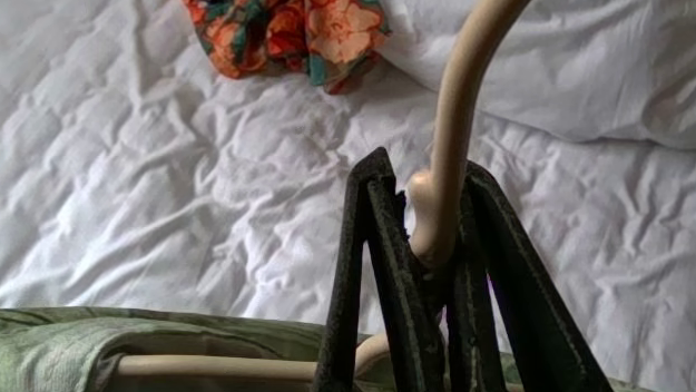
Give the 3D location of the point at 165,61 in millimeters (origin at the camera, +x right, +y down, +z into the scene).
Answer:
(-243, -178, 963)

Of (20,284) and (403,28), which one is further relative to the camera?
(403,28)

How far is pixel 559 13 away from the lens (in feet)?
2.810

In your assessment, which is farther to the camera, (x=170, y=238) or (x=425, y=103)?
(x=425, y=103)

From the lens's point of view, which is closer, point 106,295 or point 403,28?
point 106,295

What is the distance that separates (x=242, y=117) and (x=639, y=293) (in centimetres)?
53.8

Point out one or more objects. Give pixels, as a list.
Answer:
- cream hanger (501, 11)

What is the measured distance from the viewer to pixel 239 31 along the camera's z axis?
923 millimetres

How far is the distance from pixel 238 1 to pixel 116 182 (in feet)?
0.925

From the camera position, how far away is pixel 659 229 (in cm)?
89.4

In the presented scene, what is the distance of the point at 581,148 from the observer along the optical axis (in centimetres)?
94.8

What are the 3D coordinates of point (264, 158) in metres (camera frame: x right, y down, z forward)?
(-0.104, -0.046, 0.900)

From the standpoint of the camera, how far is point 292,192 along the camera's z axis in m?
0.877

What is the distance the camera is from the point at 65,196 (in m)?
0.845

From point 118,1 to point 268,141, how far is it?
1.013 ft

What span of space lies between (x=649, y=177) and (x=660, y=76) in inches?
5.43

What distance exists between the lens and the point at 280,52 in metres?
0.927

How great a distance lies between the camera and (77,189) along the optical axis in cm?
85.0
